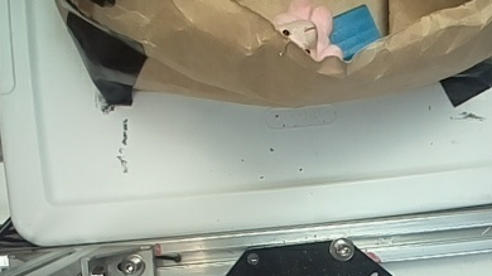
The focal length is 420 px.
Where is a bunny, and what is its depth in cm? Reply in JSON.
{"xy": [307, 27], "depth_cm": 26.7}
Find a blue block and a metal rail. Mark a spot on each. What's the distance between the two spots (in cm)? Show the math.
Blue block: pixel (355, 32), depth ~ 27.3 cm
Metal rail: pixel (448, 238), depth ~ 27.5 cm
Gap in the image plane ~ 15.1 cm
Depth gap = 27.5 - 27.3 = 0.2 cm
Distance = sqrt(gap in the image plane**2 + depth gap**2) = sqrt(15.1**2 + 0.2**2) = 15.1 cm
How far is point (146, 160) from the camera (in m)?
0.275
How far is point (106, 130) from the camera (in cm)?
27.5
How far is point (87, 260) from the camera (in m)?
0.262
